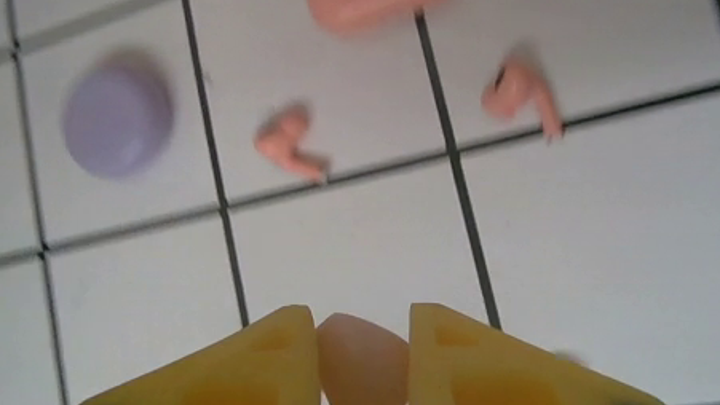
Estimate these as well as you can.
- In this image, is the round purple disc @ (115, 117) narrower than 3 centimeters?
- No
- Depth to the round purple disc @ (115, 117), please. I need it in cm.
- Around 26.4 centimeters
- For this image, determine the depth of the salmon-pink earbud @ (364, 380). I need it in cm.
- Around 9.1 centimeters
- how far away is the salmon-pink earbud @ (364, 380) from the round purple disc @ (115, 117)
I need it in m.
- Around 0.203 meters
